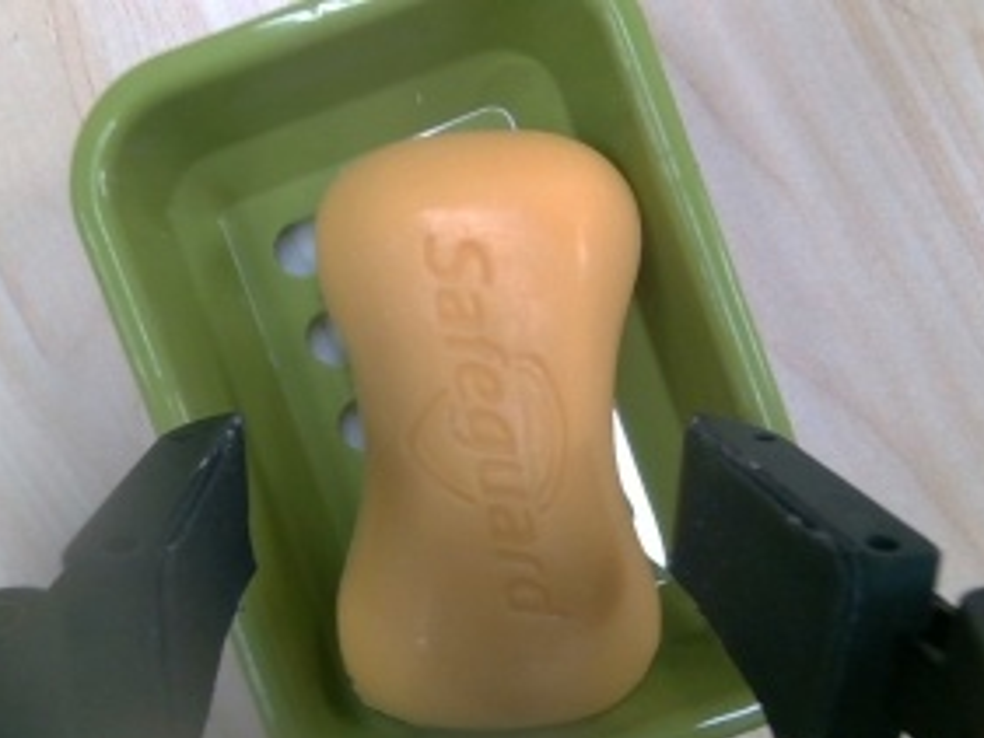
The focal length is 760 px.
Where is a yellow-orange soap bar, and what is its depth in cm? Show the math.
Position in the image: (477, 225)
Endpoints: (473, 133), (501, 724)
Span in the image = √((501 − 473)² + (724 − 133)²) = 592 px
Physical span ≈ 8.8 cm
Distance = focal length × physical span ÷ span in the image = 760 × 8.8 ÷ 592 = 11.3 cm
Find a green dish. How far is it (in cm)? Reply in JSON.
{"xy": [225, 131], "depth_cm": 13.4}
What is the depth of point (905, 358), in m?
0.153
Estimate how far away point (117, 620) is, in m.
0.066
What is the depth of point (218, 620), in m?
0.084
